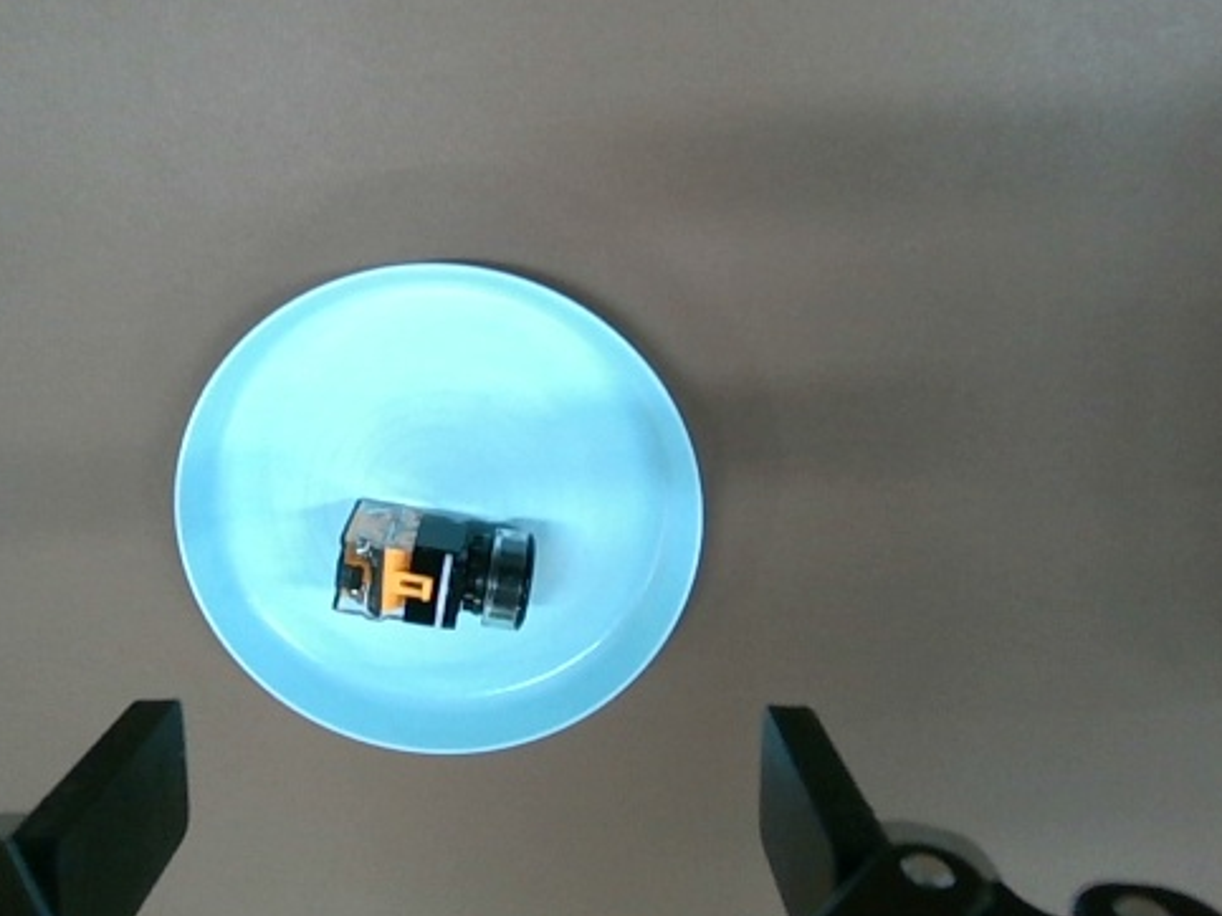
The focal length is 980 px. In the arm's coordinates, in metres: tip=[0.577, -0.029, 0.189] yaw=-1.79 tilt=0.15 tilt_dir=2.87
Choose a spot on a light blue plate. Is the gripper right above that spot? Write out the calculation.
Light blue plate: pixel (451, 388)
Where the gripper would land: (508, 436)
Offset right in the picture: about -0.020 m
Offset up in the picture: about 0.018 m
Picture right, in the arm's axes = (cos(yaw), sin(yaw)) = (cos(-1.79), sin(-1.79)) = (-0.217, -0.976)
Picture up, in the arm's axes = (-sin(yaw), cos(yaw)) = (0.976, -0.217)
Move = offset right * picture right + offset up * picture up = -0.020 * (-0.217, -0.976) + 0.018 * (0.976, -0.217) = (0.022, 0.016) m
New position = tip + move = (0.577, -0.029) + (0.022, 0.016) = (0.599, -0.013) m
Length of the move = sqrt(0.022^2 + 0.016^2) = 0.027 m
Lined up (within 0.02 m)? 0.027 >= 0.02, so no
